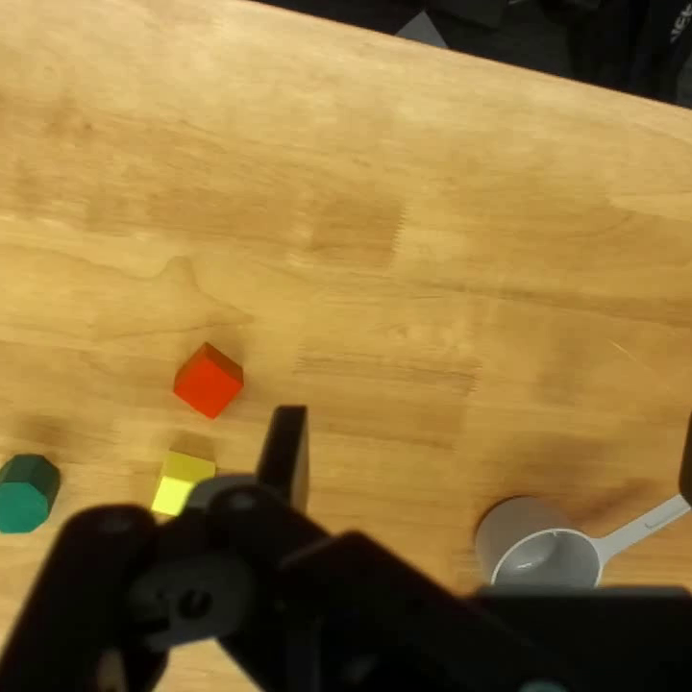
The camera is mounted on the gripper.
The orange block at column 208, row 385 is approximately 0.037 m in width.
